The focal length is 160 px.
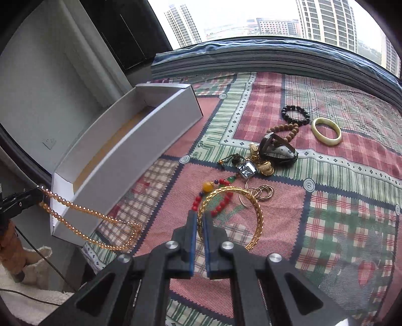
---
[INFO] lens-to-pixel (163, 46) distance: 615 mm
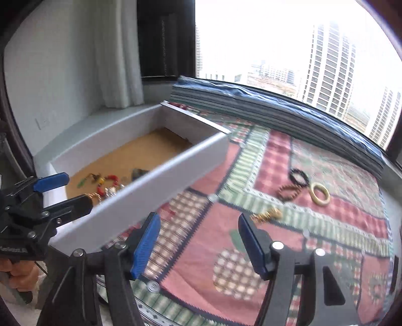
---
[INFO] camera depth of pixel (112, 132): 447 mm
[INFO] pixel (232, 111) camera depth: 636 mm
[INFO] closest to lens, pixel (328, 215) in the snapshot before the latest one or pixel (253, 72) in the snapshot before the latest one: pixel (328, 215) in the snapshot before the latest one
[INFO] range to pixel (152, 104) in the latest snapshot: 818 mm
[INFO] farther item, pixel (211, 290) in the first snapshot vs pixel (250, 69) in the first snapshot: pixel (250, 69) in the first snapshot
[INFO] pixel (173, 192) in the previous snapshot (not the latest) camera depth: 288 mm
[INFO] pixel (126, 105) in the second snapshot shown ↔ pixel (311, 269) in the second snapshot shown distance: 1031 mm
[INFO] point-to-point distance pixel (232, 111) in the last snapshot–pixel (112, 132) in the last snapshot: 495 mm
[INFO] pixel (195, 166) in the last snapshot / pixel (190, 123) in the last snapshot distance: 175 mm
